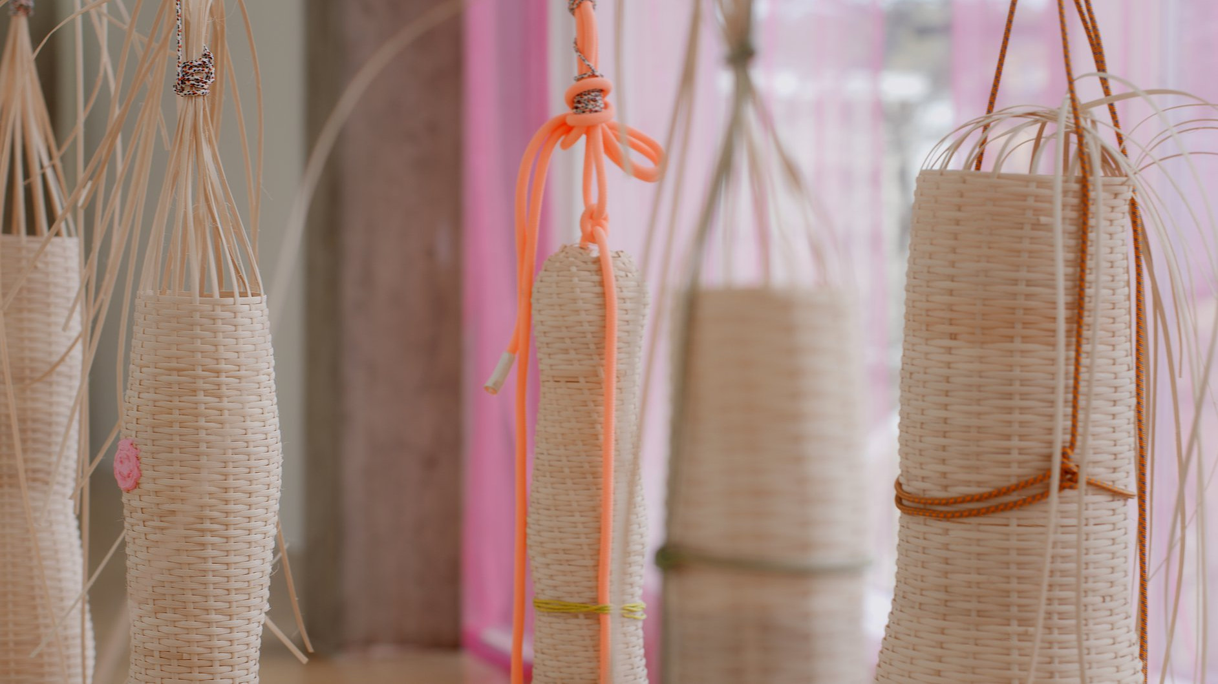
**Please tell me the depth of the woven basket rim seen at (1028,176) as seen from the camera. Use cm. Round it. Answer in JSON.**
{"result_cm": 112}

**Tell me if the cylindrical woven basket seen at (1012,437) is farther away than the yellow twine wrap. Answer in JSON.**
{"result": false}

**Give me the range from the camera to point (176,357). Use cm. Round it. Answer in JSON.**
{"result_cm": 128}

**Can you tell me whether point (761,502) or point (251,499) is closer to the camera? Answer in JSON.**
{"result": "point (761,502)"}

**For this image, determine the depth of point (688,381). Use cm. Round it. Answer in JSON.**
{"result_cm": 99}

